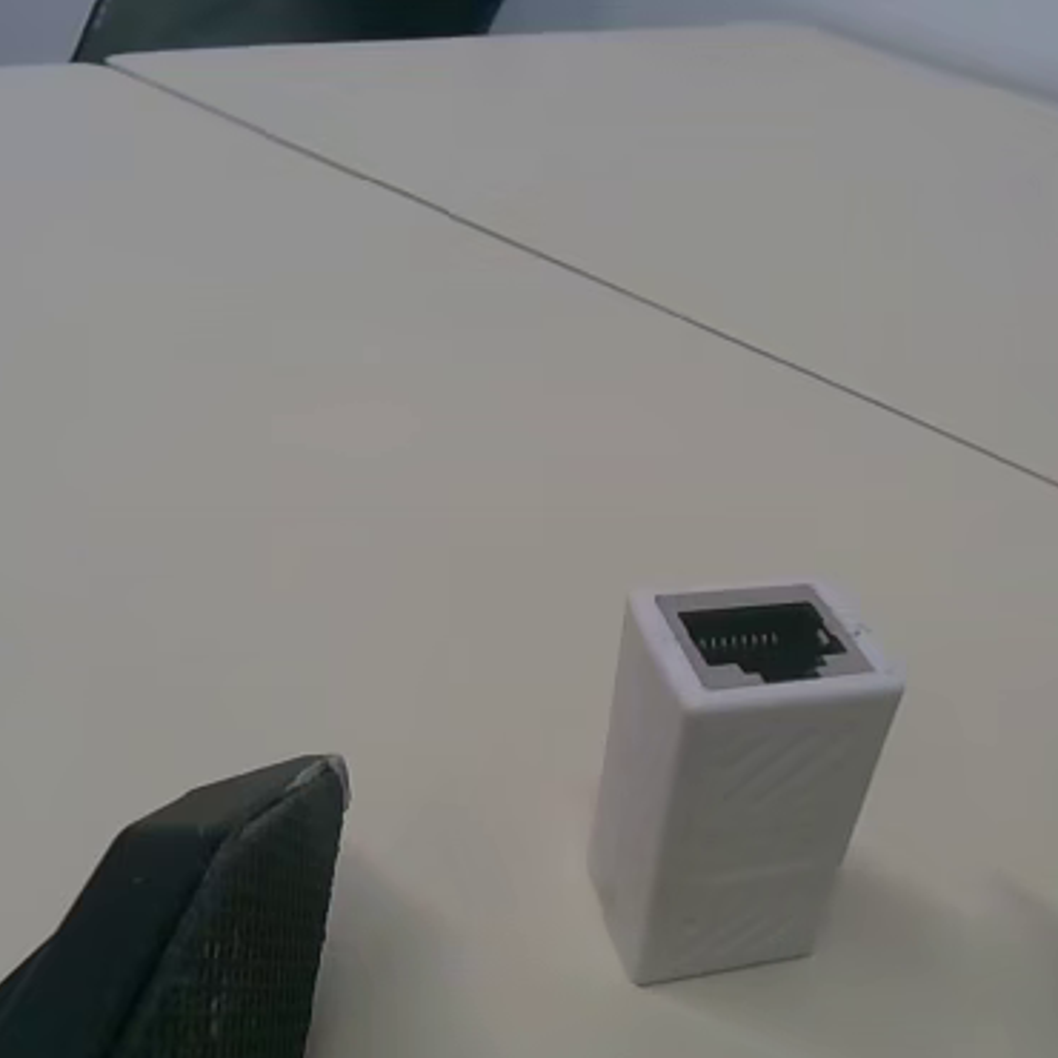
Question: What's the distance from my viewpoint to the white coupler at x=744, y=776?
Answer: 9.5 cm

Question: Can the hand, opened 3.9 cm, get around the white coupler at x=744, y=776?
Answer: Yes

